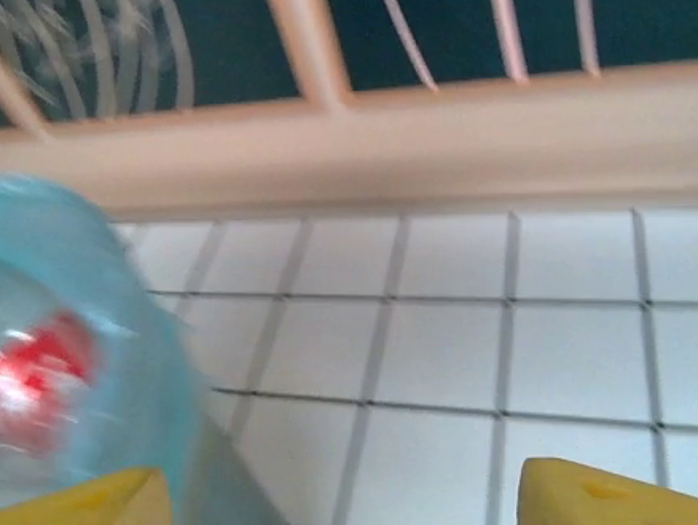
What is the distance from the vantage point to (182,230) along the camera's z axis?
674mm

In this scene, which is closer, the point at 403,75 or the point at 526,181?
the point at 403,75

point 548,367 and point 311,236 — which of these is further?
point 311,236

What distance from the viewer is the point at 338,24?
51.3cm

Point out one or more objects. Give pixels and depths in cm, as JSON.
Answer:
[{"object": "bin", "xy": [136, 353], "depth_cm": 20.0}]

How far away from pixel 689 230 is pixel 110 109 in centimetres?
54.9

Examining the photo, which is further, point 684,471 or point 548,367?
point 548,367

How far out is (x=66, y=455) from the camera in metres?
0.180

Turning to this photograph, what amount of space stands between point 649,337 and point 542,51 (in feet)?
0.754

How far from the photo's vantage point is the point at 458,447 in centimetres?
43.8

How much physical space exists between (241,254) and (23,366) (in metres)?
0.371

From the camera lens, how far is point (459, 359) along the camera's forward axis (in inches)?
19.10

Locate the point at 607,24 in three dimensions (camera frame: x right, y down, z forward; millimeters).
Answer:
(190, -174, 467)

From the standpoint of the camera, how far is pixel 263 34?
534mm

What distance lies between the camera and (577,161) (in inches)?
22.14

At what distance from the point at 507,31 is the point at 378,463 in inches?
13.29

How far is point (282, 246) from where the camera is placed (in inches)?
24.35

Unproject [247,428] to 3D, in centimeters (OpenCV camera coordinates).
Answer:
(-7.9, 13.0, 49.0)
